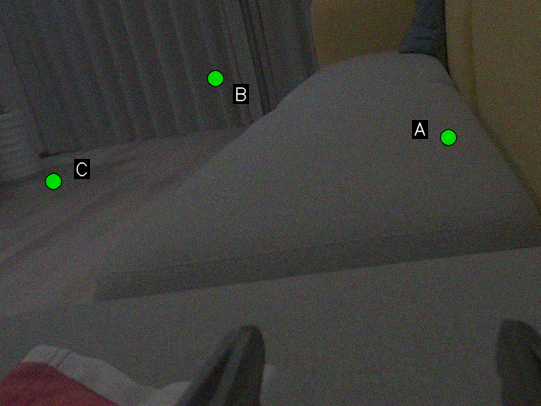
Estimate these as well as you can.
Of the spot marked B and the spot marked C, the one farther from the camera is the spot marked B.
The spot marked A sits 0.92 m from the camera.
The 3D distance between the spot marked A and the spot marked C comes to 2.87 m.
